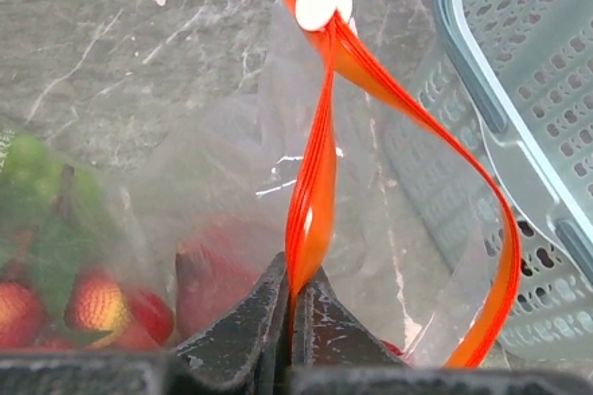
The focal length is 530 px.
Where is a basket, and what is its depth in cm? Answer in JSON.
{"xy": [525, 168], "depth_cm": 28.6}
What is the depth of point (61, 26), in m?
0.425
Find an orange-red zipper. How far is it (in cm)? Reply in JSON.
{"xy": [320, 135], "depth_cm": 13.0}
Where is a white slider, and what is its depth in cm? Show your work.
Position in the image: (323, 3)
Edge pixels: (295, 4), (351, 4)
Size in the image = 351 - 295 = 56 px
True size: about 1.7 cm
Depth = focal length * true size / size in the image = 530 * 1.7 / 56 = 16.1 cm
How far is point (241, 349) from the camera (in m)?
0.090
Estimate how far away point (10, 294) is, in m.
0.254
